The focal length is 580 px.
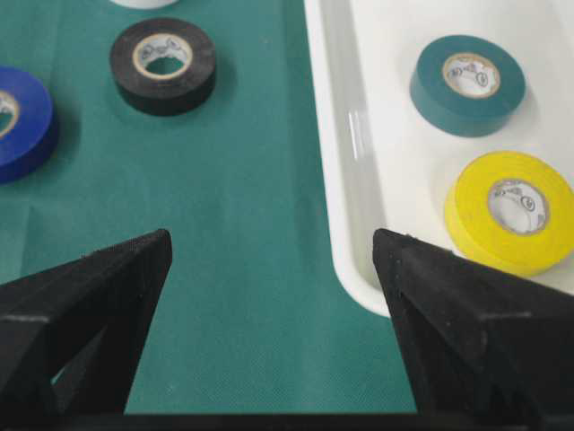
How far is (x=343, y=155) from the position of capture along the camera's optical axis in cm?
33.8

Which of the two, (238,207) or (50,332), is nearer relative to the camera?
(50,332)

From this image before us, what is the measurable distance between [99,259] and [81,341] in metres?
0.026

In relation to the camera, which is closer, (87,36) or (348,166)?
(348,166)

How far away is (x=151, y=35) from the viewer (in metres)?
0.372

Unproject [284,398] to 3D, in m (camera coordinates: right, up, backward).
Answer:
(0.000, -0.087, -0.292)

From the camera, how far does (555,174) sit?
343 mm

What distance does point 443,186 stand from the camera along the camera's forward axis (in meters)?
0.356

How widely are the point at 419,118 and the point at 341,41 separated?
0.078 meters

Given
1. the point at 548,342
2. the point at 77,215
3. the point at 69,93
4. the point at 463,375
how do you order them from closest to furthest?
1. the point at 548,342
2. the point at 463,375
3. the point at 77,215
4. the point at 69,93

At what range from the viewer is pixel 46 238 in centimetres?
31.9

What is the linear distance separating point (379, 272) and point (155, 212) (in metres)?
0.209

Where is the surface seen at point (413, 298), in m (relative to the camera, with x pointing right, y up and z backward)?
(0.027, -0.016, -0.123)

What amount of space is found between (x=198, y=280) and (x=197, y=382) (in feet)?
0.178

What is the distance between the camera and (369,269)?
326mm

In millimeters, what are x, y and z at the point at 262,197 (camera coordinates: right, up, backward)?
(-13, 15, -343)

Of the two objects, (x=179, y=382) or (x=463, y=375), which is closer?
(x=463, y=375)

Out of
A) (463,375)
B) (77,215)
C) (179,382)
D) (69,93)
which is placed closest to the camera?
(463,375)

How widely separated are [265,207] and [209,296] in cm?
6.3

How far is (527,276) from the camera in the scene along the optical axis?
326 mm

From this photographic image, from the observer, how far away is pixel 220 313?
309mm

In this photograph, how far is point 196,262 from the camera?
12.64 inches

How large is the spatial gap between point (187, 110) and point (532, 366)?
12.46 inches
